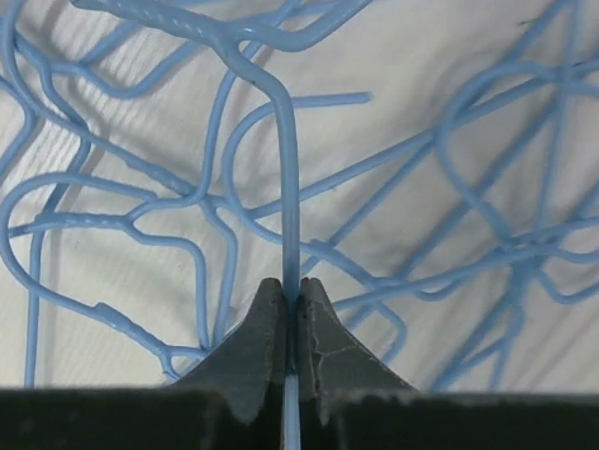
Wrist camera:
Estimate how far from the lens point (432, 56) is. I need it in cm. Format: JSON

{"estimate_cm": 20.0}

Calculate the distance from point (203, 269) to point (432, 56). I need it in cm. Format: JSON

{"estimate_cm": 11.8}

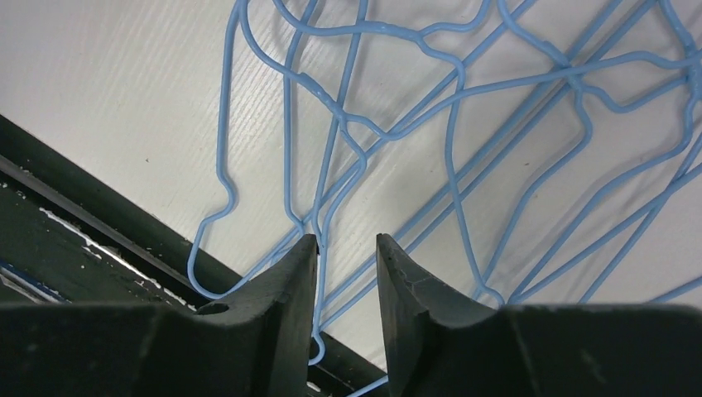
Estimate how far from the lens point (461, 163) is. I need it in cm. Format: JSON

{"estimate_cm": 20.8}

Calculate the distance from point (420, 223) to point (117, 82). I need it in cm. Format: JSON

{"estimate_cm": 20.2}

